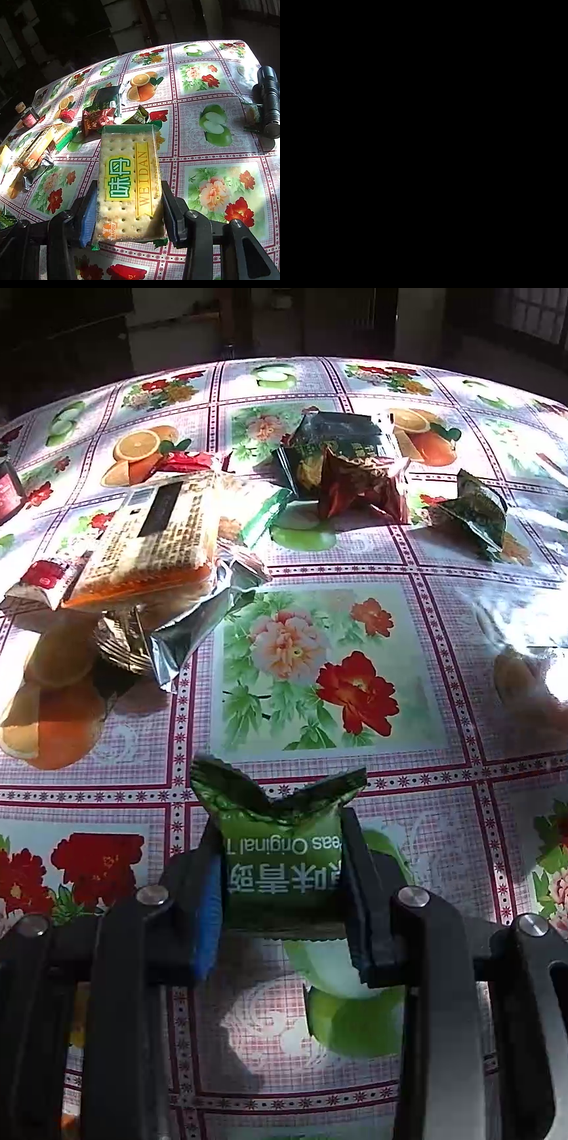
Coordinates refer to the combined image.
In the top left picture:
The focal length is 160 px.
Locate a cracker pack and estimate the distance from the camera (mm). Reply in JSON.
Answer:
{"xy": [129, 190], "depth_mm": 100}

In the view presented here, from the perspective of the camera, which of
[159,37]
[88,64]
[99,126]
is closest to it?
[99,126]

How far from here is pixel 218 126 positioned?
0.702ft

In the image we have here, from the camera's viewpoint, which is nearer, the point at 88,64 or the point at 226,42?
the point at 226,42

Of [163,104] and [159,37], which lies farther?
[159,37]

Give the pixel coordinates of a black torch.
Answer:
[269, 102]

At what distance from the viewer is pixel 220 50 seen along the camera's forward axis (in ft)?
1.01

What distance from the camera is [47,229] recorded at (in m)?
0.06

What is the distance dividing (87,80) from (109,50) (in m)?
2.07

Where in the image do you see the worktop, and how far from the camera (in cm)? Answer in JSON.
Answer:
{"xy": [220, 155], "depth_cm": 18.1}

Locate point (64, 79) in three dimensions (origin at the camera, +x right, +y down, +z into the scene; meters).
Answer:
(-0.288, -0.237, 0.519)

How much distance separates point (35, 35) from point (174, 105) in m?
2.91

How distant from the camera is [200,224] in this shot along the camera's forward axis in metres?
0.06

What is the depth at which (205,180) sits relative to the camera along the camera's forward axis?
6.49 inches

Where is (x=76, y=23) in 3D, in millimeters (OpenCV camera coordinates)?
(-897, -1738, 1697)

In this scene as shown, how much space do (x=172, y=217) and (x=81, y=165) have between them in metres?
0.19

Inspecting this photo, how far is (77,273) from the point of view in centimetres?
11.6

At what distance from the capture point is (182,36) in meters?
1.65

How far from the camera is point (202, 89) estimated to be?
0.26 m
